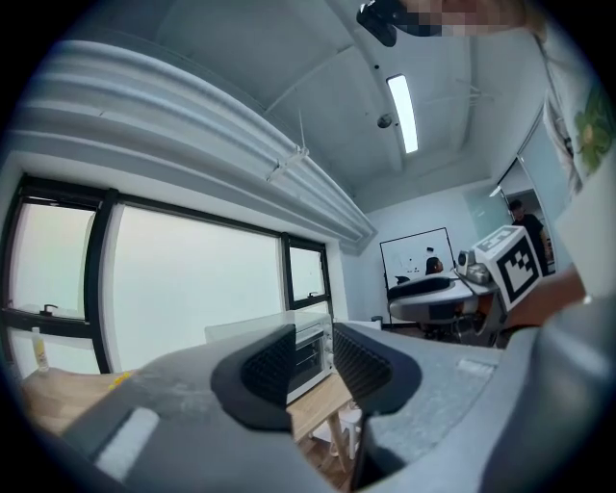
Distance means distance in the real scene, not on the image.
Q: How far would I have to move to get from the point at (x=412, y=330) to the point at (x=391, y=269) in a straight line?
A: That's roughly 116.4 centimetres.
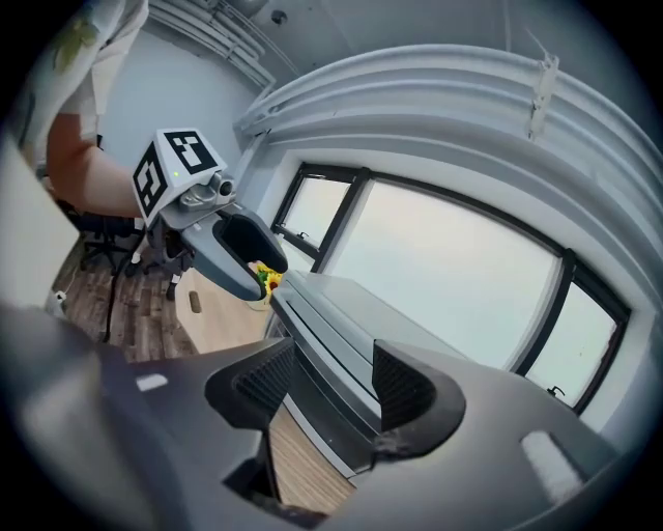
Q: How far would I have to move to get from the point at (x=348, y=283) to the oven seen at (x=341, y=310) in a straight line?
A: That's roughly 18.8 centimetres.
